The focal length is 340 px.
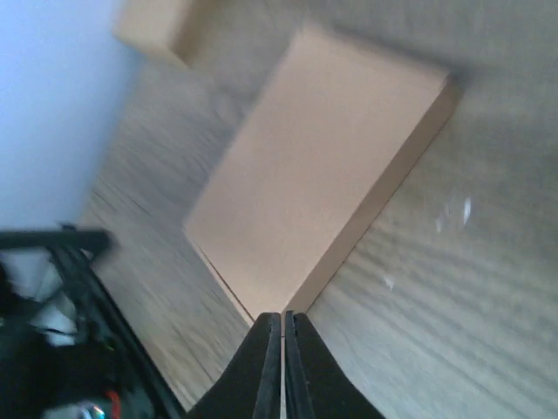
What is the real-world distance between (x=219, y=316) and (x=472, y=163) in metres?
0.23

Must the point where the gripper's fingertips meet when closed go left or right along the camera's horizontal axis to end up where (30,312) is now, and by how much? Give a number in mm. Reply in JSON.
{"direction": "left", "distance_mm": 133}

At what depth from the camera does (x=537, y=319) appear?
0.562 ft

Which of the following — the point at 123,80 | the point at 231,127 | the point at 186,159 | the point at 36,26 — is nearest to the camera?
the point at 231,127

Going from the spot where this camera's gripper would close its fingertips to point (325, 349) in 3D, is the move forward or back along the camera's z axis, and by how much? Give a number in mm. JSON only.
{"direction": "back", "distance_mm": 25}

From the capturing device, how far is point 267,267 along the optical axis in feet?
0.80

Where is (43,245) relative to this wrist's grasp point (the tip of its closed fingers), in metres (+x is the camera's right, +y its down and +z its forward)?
(-0.120, -0.016, 0.076)

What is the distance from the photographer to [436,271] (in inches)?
8.07

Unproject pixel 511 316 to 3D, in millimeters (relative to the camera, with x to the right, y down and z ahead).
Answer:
(124, 57, 178)

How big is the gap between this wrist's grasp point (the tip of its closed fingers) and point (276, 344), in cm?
2.0

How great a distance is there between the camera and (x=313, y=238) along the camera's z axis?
0.748 feet

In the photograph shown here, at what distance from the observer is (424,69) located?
9.26 inches

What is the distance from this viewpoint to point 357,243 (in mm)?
240

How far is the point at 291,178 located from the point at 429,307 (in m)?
0.12

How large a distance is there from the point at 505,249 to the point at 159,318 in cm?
31.9

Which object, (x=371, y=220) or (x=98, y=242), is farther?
(x=371, y=220)

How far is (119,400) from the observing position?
1.163ft

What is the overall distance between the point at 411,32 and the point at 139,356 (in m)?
0.40

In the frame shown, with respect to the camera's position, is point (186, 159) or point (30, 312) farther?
point (186, 159)

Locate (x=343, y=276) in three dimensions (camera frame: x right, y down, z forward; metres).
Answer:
(0.047, 0.047, 0.241)

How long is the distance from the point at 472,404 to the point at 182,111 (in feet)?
1.29

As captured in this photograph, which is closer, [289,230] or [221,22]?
[289,230]

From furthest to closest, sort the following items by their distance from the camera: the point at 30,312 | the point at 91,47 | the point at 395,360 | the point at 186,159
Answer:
the point at 91,47, the point at 186,159, the point at 395,360, the point at 30,312

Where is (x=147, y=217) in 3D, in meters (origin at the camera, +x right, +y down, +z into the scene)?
(-0.158, 0.010, 0.414)

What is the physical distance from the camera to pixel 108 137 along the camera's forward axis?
58.9cm

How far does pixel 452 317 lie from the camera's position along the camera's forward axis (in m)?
0.19
